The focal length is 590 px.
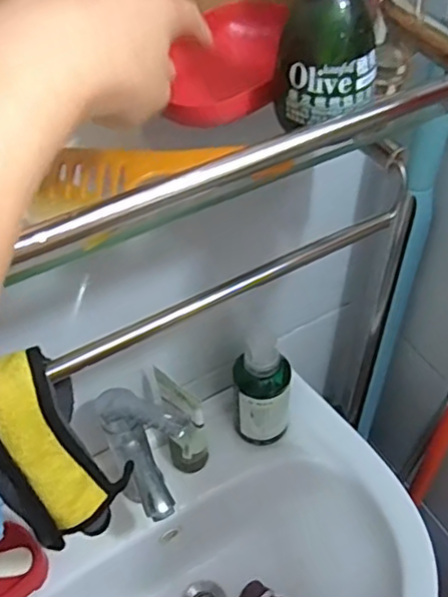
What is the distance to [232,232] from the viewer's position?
2.346ft

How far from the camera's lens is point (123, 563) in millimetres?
742

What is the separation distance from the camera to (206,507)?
796 mm

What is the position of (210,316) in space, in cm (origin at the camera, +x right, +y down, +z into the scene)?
(-1.4, 2.6, 75.4)

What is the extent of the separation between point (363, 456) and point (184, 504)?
250mm

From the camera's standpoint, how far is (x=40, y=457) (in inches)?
16.41

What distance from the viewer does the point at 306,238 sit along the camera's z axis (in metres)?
0.698

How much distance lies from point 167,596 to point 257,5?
69.5 centimetres

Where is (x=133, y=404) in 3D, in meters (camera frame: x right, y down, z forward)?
(-0.092, 0.113, 0.623)

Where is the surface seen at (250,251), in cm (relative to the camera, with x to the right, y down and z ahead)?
(3.3, -5.1, 71.9)

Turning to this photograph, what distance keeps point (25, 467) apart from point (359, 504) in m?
0.483

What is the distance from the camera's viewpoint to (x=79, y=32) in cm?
25.0

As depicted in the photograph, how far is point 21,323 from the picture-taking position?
0.712 metres

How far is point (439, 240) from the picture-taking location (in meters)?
0.689

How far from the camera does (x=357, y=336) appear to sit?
0.933 metres

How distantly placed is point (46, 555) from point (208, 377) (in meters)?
0.289
